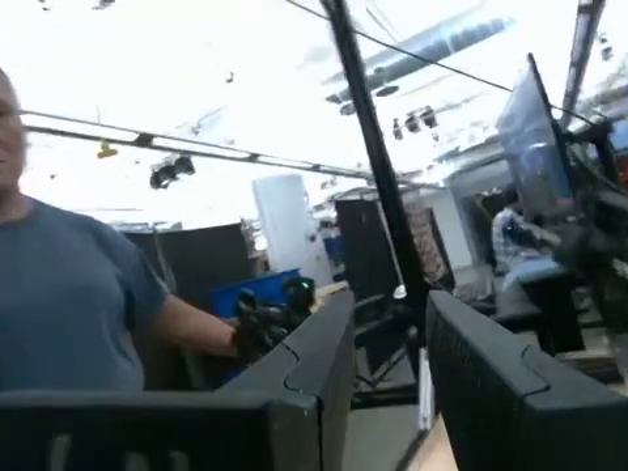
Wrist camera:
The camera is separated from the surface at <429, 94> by 429.0 cm.
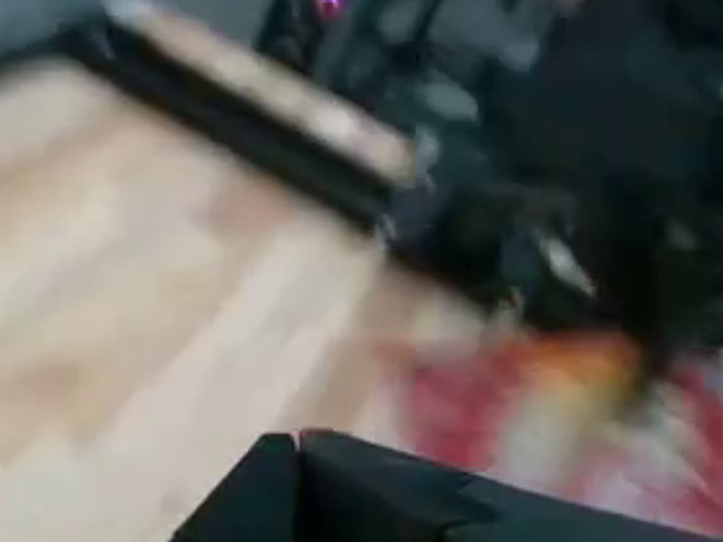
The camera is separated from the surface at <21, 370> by 43.1 cm.
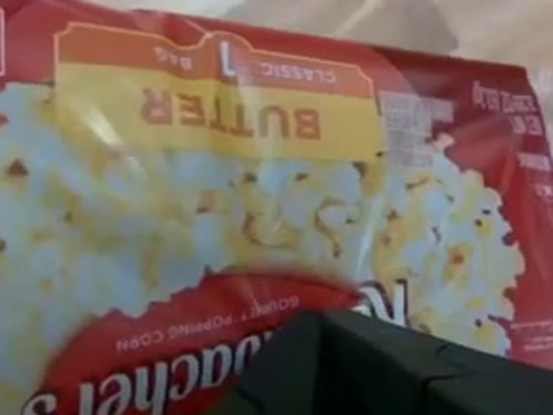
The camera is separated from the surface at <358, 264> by 11.2 cm.
